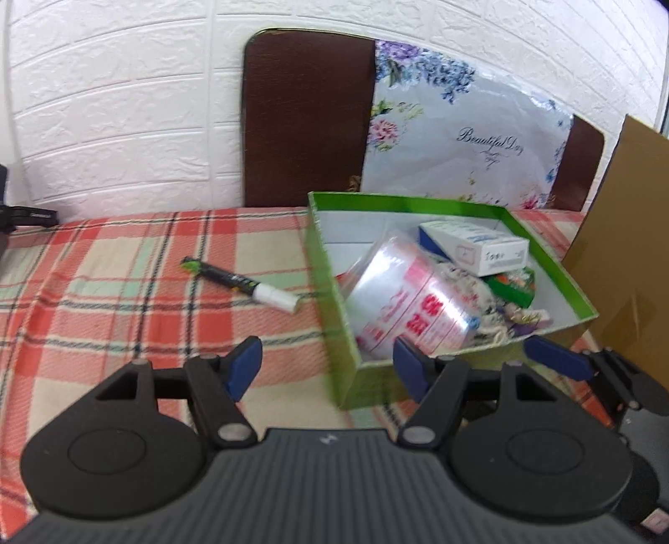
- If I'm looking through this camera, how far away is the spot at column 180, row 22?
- about 257 millimeters
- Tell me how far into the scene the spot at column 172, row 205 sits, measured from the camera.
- about 414 millimeters
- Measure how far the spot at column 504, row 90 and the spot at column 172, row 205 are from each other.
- about 558 millimeters
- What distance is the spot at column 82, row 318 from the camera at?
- about 235 millimeters
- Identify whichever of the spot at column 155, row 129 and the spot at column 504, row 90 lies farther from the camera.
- the spot at column 504, row 90
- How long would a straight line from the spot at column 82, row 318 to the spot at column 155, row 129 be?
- about 256 millimeters
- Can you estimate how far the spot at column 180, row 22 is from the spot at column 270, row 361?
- about 398 millimeters
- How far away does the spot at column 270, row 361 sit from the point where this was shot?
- about 244 millimeters
